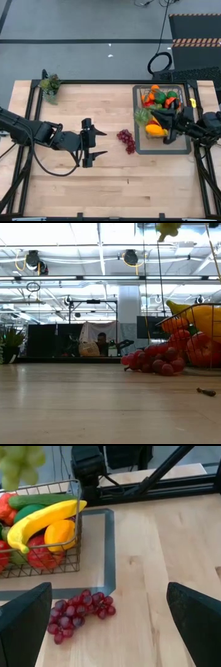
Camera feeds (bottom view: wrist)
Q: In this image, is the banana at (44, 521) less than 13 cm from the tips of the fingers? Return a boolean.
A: False
